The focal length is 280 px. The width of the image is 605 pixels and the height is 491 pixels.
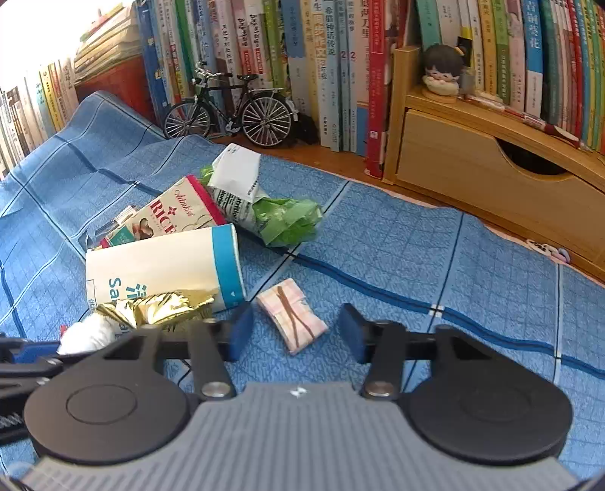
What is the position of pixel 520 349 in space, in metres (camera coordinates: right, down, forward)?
(0.139, 0.068, 0.129)

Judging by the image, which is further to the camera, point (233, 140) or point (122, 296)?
point (233, 140)

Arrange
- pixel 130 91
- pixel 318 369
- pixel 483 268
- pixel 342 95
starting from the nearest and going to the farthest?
pixel 318 369
pixel 483 268
pixel 342 95
pixel 130 91

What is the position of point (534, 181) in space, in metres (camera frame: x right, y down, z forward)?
(0.192, -0.049, 0.168)

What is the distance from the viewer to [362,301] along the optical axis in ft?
0.562

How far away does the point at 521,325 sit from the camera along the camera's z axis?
0.140 metres

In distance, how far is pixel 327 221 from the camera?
22.3 centimetres

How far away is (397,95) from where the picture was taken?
0.203 metres

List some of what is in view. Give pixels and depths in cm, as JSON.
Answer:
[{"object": "folded pink wrapper", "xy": [291, 319], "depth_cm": 15.5}, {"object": "small figurine", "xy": [441, 72], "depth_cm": 17.8}, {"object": "model bicycle", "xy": [231, 113], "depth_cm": 32.3}]

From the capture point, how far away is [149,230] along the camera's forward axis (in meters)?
0.171

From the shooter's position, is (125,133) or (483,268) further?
(125,133)

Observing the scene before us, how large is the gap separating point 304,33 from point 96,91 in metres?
0.377

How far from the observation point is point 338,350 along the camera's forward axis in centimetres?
15.0

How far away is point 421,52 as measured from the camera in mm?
187

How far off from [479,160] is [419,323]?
142 millimetres

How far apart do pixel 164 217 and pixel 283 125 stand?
7.60 inches

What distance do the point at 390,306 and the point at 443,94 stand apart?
0.175m

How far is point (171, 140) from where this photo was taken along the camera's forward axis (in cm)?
32.0
